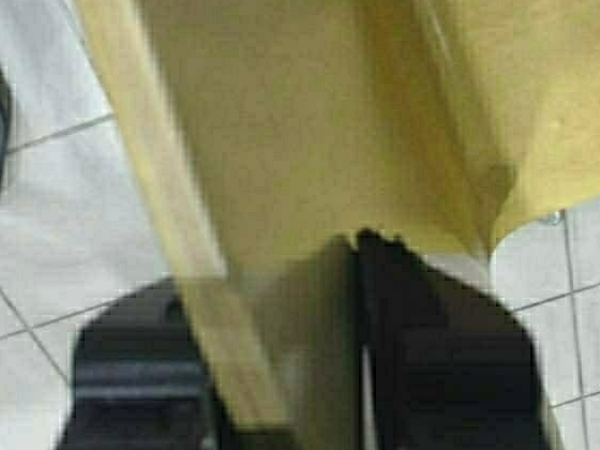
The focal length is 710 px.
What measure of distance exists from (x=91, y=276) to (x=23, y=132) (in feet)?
0.77

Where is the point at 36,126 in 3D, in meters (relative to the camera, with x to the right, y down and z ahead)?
(-0.324, -0.121, 0.891)

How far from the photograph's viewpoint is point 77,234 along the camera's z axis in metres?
0.98

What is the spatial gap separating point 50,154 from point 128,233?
148 millimetres

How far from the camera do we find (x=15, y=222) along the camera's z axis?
3.171 ft

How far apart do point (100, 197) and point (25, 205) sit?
98 millimetres

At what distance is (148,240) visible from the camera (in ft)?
3.32

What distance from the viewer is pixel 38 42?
83.5 cm

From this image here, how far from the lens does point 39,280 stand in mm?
1035

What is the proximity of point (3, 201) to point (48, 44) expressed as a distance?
0.24m

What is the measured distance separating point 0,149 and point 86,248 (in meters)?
0.17

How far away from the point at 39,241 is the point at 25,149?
14.2 centimetres

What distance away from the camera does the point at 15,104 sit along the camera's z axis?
88.9 centimetres

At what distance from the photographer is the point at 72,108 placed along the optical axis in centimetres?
88.3

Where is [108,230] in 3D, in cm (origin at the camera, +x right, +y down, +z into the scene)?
(-26.2, 0.8, 98.5)

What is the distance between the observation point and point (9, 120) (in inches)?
35.53

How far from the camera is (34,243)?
3.242 feet

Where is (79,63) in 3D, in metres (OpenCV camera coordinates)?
(-0.260, -0.191, 0.854)
